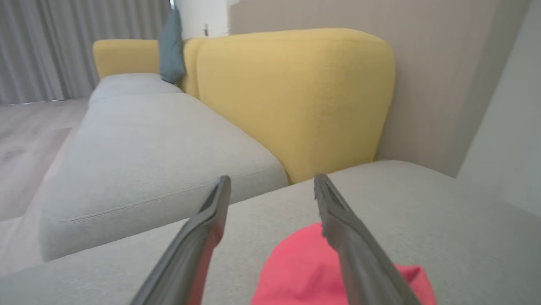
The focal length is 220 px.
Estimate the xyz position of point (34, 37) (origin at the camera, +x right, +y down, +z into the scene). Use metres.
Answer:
(-2.627, -1.290, 2.301)

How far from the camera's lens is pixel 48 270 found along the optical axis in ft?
0.820

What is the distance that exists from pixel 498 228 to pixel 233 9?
1734 mm

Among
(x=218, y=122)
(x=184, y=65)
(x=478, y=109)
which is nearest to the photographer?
(x=478, y=109)

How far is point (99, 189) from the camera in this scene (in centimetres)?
43.2

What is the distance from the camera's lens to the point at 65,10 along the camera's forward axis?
2400mm

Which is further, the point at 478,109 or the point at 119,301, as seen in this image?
the point at 478,109

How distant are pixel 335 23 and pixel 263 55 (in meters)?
0.337

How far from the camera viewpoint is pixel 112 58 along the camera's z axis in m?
2.129

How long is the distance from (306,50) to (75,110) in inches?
106.09

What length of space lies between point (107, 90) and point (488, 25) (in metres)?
1.766

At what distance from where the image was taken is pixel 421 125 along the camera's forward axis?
629mm

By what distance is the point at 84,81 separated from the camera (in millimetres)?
2719

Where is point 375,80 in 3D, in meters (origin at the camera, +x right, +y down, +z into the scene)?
(0.275, -0.190, 0.575)

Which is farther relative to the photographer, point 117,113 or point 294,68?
point 117,113

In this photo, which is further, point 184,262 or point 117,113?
point 117,113

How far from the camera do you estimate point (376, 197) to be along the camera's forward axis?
402 millimetres

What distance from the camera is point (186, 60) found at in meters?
1.503

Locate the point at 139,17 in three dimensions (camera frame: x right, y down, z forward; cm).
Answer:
(-169.2, -174.0, 280.3)

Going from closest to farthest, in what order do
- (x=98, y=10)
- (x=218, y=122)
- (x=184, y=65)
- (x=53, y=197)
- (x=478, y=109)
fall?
(x=53, y=197)
(x=478, y=109)
(x=218, y=122)
(x=184, y=65)
(x=98, y=10)

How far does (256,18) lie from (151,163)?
1.135 m

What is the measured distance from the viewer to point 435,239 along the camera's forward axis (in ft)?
1.003

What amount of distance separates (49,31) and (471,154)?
3.843 m
